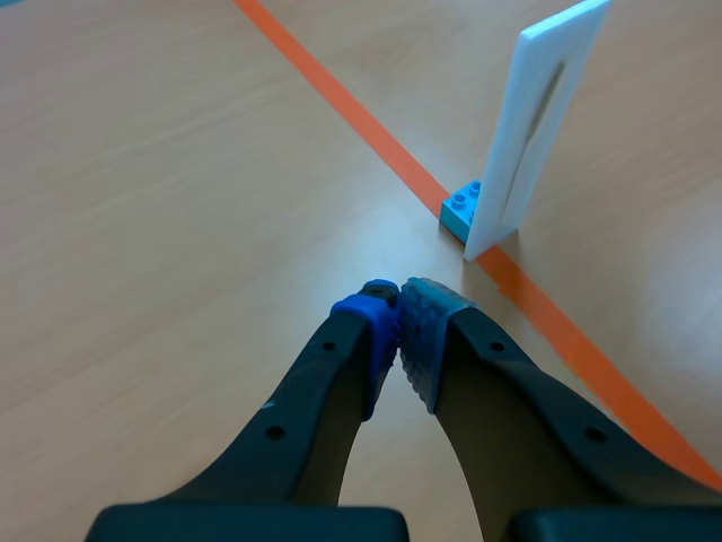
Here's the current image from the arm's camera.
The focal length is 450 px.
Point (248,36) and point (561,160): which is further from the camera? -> point (248,36)
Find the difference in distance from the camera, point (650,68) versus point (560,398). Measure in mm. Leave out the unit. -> 279
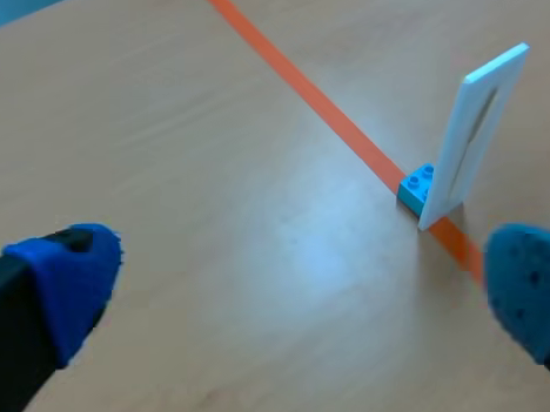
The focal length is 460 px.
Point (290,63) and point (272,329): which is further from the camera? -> point (290,63)
